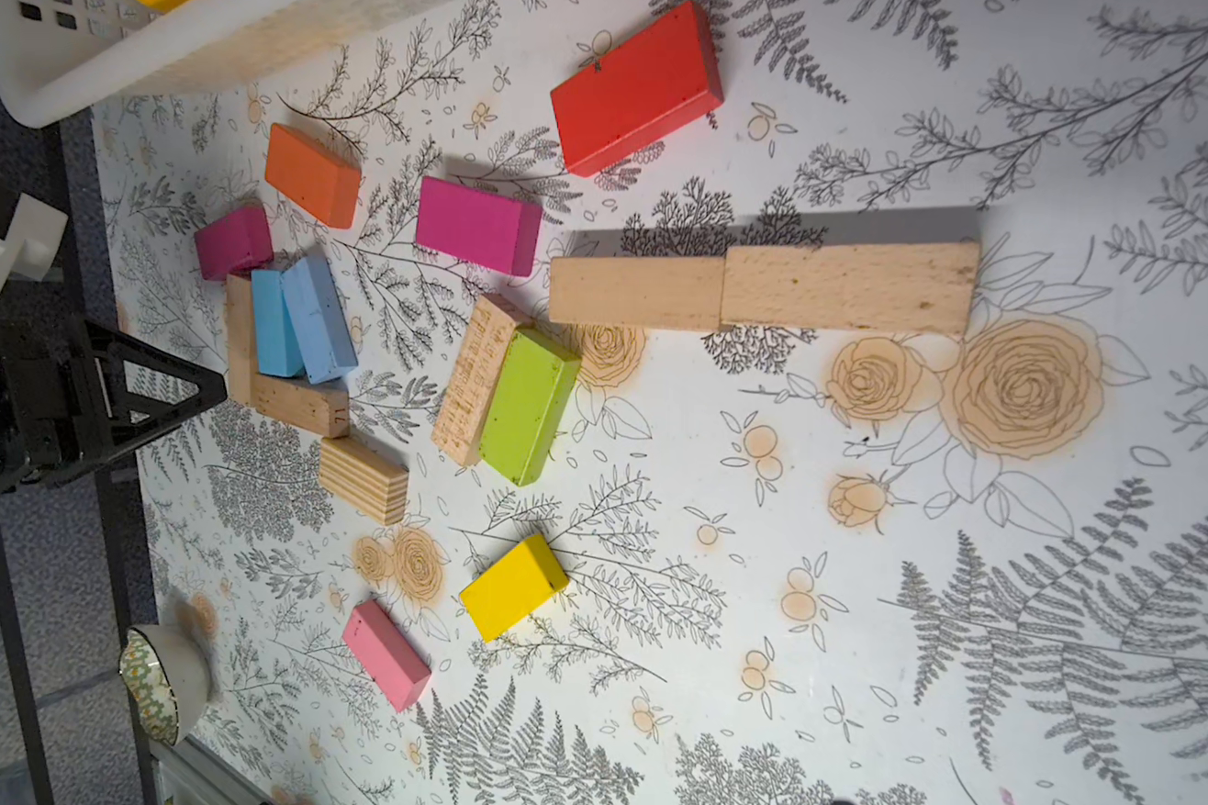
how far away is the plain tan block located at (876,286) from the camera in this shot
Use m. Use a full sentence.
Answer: The plain tan block located at (876,286) has a depth from the camera of 0.192 m.
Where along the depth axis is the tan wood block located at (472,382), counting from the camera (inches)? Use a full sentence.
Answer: The depth of the tan wood block located at (472,382) is 11.5 in.
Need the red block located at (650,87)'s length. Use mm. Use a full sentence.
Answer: From one end to the other, the red block located at (650,87) is roughly 61 mm.
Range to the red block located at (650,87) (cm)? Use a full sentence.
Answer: From where the picture was taken, the red block located at (650,87) is about 21.9 cm away.
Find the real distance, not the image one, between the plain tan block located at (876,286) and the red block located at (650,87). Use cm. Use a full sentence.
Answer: The vector from the plain tan block located at (876,286) to the red block located at (650,87) has a length of 10.3 cm.
